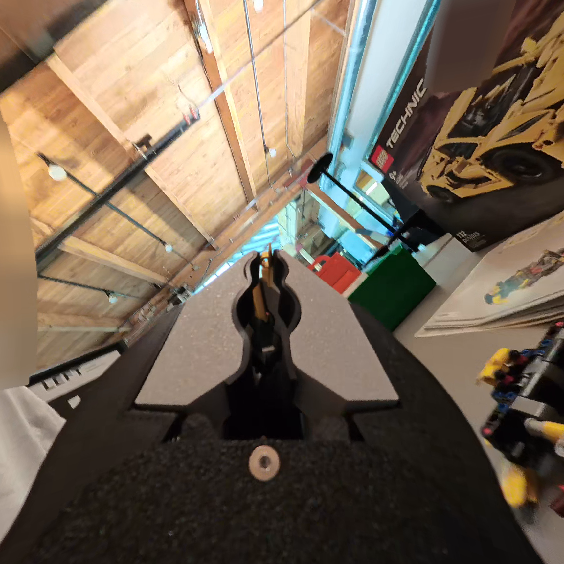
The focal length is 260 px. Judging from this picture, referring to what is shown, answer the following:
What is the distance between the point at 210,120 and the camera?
3.41 m

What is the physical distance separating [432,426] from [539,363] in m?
0.13

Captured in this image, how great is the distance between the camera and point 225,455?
0.165 ft

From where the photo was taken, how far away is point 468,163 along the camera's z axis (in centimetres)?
38.7

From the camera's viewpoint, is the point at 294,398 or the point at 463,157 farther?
the point at 463,157

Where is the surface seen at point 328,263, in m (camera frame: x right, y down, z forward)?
(0.255, -0.104, 1.504)

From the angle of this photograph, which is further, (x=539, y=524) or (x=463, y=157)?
(x=463, y=157)

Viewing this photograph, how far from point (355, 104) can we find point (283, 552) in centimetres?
615.5

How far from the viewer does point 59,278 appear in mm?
3405

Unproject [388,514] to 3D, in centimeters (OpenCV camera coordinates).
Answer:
(1.7, 3.8, 4.4)

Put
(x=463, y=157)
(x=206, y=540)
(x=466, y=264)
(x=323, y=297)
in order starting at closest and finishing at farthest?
(x=206, y=540) < (x=323, y=297) < (x=463, y=157) < (x=466, y=264)

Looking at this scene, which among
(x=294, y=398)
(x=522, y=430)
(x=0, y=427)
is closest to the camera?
(x=294, y=398)

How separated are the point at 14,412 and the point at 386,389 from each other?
0.35m

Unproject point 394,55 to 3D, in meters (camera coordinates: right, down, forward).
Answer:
(1.603, -3.283, 3.891)

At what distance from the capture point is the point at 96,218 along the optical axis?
316.8 cm

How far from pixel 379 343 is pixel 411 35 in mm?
5059

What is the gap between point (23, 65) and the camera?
1276 mm

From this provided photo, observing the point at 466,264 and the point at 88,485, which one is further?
the point at 466,264

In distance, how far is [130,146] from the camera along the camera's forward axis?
2.55 m

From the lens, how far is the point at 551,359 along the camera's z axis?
14.2cm

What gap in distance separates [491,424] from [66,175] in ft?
11.36

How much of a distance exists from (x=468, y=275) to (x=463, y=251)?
0.578 ft

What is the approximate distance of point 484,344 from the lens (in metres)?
0.25
